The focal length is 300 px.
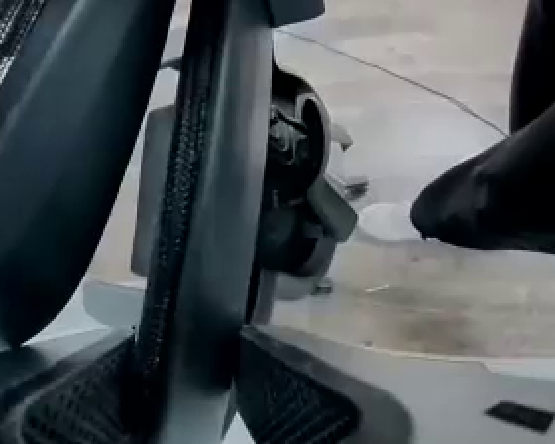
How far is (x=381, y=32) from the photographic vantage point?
112.3 centimetres

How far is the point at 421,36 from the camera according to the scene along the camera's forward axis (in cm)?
108.0

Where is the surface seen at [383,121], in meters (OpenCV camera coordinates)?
(0.409, -0.361, 1.109)

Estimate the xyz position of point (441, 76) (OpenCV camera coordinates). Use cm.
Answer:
(64.9, -52.0, 105.7)

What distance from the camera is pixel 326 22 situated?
3.897ft

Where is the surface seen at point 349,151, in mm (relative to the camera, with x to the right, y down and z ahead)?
(277, -257, 1135)

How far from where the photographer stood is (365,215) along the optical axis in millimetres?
1097

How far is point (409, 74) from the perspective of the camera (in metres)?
1.090

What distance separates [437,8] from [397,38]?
0.235 metres

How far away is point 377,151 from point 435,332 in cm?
65.2

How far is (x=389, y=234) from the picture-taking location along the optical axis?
42.06 inches

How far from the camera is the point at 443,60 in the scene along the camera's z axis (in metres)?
1.056

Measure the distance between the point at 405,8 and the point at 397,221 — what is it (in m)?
0.879

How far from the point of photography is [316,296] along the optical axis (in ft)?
3.698

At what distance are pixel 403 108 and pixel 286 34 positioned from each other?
0.612 m

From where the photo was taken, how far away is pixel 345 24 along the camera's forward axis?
3.819 feet

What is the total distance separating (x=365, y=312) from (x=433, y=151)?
60.3 cm
